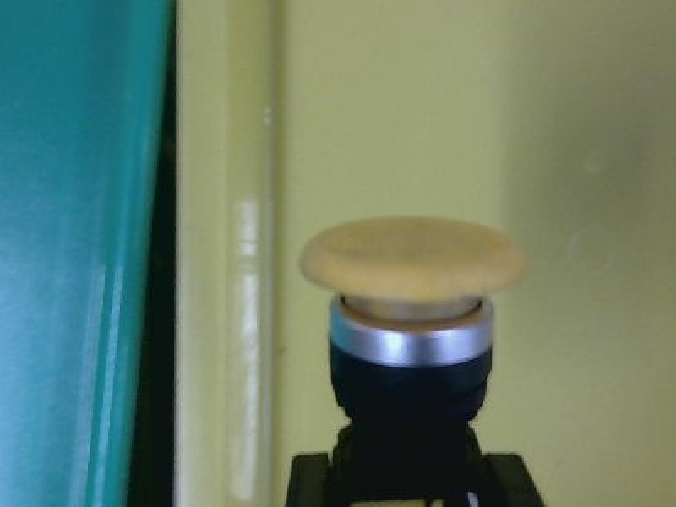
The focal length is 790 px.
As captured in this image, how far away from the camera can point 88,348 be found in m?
0.26

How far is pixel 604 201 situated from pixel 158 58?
0.15m

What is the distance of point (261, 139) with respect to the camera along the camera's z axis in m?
0.25

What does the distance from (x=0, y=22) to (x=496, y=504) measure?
0.706ft

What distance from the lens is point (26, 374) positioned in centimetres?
26.7

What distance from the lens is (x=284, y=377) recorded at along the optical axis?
266 millimetres

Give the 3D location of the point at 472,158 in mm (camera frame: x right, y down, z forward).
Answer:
(45, -32, 260)

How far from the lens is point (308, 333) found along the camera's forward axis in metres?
0.27

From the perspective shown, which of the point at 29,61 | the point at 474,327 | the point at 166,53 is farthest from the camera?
the point at 29,61

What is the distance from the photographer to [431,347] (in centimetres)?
13.7

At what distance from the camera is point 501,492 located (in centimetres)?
14.2

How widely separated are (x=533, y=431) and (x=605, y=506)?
36mm

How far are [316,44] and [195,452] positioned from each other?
0.442ft

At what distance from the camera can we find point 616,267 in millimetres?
263

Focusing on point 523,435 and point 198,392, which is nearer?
point 198,392

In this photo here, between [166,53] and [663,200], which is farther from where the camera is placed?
[663,200]

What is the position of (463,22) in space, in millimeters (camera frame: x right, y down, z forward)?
(41, -76, 255)

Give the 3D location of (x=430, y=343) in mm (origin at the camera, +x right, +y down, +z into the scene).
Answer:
(16, 16, 137)

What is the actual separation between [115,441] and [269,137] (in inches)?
4.18

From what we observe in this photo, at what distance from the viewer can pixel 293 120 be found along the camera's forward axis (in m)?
0.26

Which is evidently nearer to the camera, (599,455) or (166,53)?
(166,53)

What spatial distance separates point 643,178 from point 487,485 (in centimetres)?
15.2

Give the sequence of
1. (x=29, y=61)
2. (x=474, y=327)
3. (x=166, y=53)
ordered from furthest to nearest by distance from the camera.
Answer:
(x=29, y=61), (x=166, y=53), (x=474, y=327)
